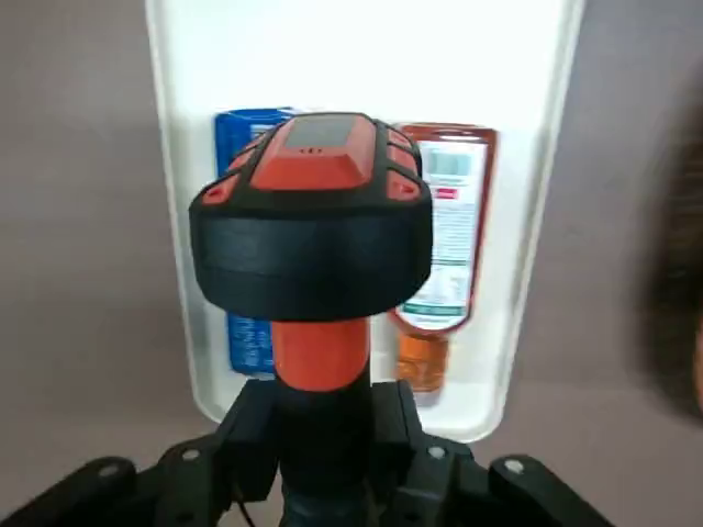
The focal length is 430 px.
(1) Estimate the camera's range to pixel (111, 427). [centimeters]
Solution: 40.4
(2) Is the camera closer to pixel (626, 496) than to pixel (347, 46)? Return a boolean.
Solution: False
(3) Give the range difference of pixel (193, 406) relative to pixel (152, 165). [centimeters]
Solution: 7.8
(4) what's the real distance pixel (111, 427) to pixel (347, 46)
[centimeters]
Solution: 39.6
